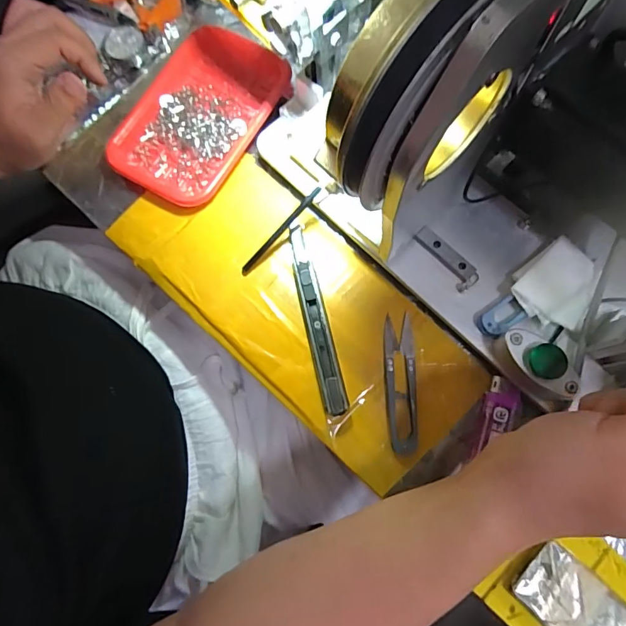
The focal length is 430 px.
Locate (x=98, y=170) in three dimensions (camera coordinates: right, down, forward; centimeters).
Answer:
(-20.0, -13.2, 39.7)

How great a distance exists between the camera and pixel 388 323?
33.6 cm

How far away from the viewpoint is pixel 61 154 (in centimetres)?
40.7

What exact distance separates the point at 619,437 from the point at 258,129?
340mm

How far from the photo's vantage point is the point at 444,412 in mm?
319

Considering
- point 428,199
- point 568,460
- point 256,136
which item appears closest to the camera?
point 568,460

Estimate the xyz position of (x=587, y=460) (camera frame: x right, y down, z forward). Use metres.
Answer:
(0.120, 0.065, 0.187)

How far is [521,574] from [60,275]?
0.47 metres

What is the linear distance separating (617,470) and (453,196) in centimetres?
21.4

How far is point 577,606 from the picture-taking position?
26.6 centimetres

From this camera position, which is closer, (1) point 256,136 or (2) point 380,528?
(2) point 380,528

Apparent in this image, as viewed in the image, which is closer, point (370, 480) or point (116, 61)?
point (370, 480)

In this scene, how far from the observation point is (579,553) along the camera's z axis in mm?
273

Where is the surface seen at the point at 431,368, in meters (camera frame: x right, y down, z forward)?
(0.091, 0.042, 0.327)

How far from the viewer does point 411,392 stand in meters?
0.32

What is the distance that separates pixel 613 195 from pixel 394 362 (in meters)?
0.18

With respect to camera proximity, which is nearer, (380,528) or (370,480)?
(380,528)

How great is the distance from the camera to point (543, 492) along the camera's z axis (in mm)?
196

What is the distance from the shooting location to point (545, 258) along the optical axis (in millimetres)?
313

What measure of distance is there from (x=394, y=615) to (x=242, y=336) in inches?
8.17

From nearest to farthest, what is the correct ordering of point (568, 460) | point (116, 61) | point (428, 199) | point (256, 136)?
1. point (568, 460)
2. point (428, 199)
3. point (256, 136)
4. point (116, 61)

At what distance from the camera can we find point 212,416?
1.317ft

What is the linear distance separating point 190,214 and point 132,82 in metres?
0.18
